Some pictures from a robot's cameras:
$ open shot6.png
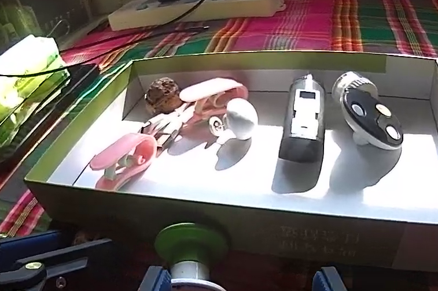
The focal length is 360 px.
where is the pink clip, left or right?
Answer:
left
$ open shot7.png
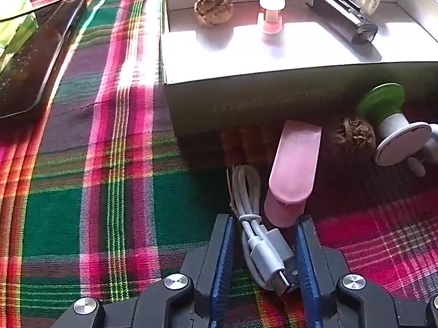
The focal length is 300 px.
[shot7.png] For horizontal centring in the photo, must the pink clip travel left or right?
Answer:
left
